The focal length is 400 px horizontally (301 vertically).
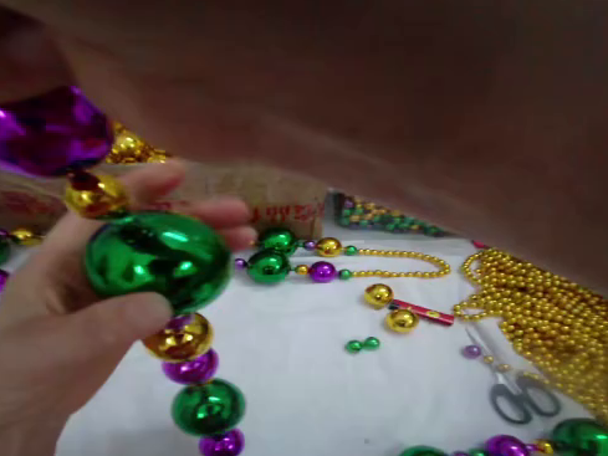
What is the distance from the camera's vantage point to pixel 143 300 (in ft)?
0.397

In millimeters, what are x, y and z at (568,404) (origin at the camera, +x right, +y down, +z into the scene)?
(275, 242, 386)

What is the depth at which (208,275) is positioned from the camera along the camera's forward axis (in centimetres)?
15.7

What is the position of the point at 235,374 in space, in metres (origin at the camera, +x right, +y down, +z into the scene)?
(-0.076, 0.215, 0.408)

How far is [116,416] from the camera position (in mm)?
335

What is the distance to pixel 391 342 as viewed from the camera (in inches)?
17.77

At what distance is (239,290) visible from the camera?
50.6 cm

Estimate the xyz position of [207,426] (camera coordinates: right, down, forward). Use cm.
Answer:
(-7.2, 19.8, 26.6)

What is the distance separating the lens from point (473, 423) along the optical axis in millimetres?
377

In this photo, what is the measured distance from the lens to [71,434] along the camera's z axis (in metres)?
0.319

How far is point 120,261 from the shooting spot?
14.1 centimetres

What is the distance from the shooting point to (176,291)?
5.91 inches
